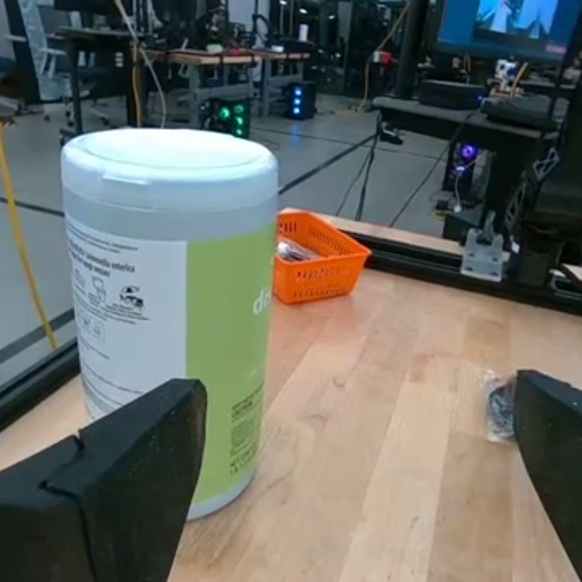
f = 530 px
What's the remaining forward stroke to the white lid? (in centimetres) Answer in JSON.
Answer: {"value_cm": 13.6}
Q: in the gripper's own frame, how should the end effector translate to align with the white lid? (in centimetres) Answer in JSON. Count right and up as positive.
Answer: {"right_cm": -7.4, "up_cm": 2.9}
